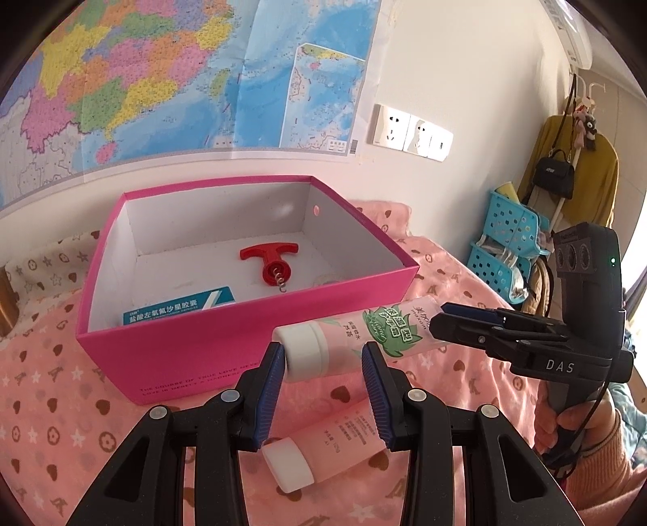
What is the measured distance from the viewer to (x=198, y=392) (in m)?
0.192

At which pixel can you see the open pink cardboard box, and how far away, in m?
(227, 356), 0.175 m

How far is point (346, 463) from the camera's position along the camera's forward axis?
15.1cm

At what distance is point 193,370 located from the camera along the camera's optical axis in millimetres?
167

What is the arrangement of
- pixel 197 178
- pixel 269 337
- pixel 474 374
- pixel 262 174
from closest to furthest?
pixel 269 337 < pixel 474 374 < pixel 197 178 < pixel 262 174

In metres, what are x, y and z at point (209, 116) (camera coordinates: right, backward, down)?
(-0.162, -0.264, -0.237)

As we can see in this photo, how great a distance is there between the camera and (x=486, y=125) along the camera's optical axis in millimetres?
505

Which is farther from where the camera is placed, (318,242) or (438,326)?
(318,242)

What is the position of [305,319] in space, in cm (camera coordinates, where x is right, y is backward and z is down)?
(-1.5, -19.3, 2.7)

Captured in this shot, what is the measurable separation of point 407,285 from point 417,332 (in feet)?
0.303

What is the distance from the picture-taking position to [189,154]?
286mm

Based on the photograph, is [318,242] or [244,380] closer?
[244,380]

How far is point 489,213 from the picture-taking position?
731 mm

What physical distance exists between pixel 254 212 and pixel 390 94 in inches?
13.35

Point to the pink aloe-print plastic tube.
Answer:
(356, 332)

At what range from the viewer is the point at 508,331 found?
0.123m

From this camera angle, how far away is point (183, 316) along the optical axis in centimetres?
13.1

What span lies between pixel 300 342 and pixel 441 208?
665 millimetres

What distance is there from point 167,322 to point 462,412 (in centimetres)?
15.6
